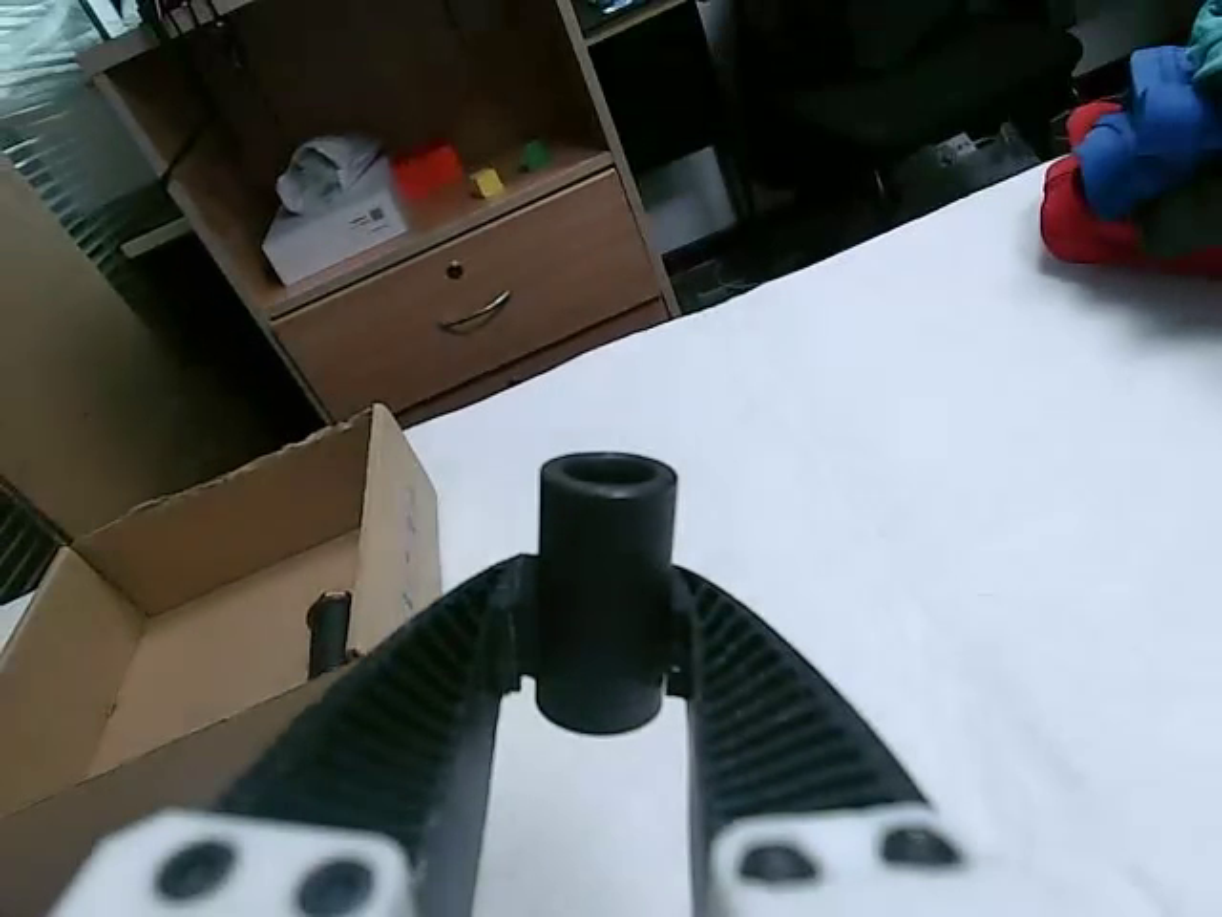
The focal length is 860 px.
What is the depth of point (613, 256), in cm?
117.5
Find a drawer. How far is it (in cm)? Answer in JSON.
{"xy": [556, 277], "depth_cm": 117.6}
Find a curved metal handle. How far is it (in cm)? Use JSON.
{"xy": [474, 318], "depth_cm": 118.5}
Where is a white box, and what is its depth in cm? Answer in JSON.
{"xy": [335, 214], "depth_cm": 116.2}
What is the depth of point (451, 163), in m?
1.282
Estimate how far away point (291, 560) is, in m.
0.395
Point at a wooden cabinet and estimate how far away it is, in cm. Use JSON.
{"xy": [594, 86], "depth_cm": 107.1}
